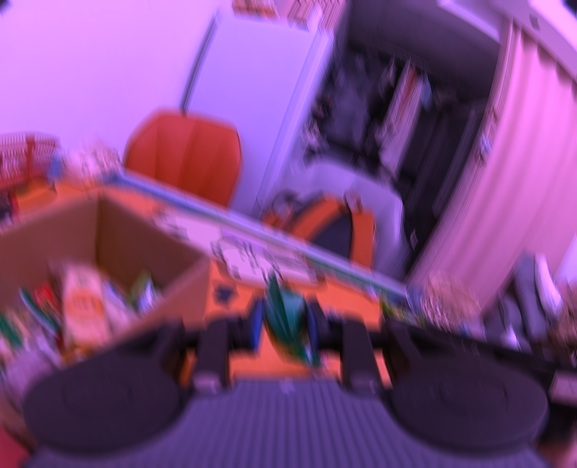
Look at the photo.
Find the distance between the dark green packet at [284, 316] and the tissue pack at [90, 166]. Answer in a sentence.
The estimated distance from the tissue pack at [90, 166] to the dark green packet at [284, 316] is 557 millimeters.
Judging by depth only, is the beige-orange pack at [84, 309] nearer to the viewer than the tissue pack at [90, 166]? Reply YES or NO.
YES
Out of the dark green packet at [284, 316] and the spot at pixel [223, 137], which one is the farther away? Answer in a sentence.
Between the dark green packet at [284, 316] and the spot at pixel [223, 137], the one lying at greater depth is the spot at pixel [223, 137].
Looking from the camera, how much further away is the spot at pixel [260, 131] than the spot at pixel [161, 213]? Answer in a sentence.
Seen from the camera, the spot at pixel [260, 131] lies further off than the spot at pixel [161, 213] by about 598 millimeters.
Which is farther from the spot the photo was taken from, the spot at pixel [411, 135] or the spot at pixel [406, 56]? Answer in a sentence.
Between the spot at pixel [411, 135] and the spot at pixel [406, 56], the object deeper in the scene is the spot at pixel [411, 135].
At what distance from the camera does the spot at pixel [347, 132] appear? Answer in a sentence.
Along the camera's viewing axis, the spot at pixel [347, 132] is 3090 millimeters out.
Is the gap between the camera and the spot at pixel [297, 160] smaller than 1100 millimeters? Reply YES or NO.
NO
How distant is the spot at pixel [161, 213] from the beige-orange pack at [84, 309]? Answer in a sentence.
As the crow flies, the beige-orange pack at [84, 309] to the spot at pixel [161, 213] is 351 millimeters.
